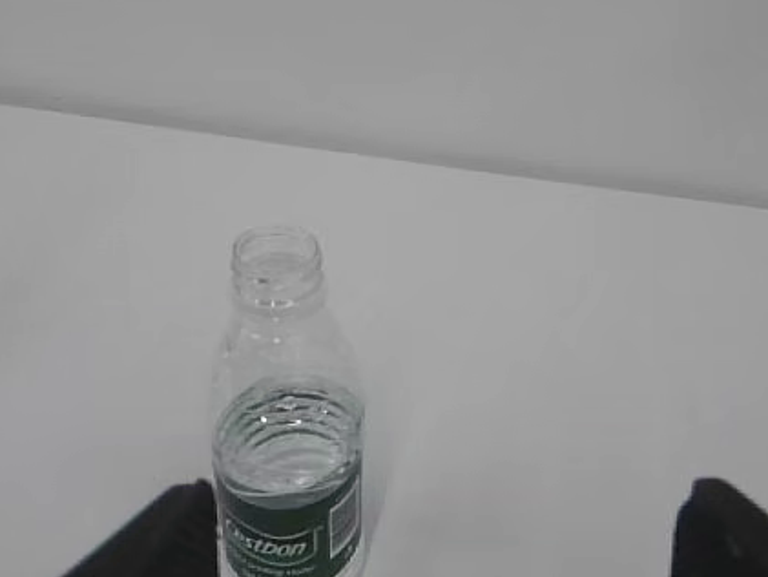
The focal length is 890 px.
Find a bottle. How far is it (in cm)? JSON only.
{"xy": [289, 402], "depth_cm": 31.8}
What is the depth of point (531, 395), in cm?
50.2
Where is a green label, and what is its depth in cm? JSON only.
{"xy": [281, 550], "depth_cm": 34.6}
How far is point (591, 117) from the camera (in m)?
0.665
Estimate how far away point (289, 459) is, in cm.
32.5
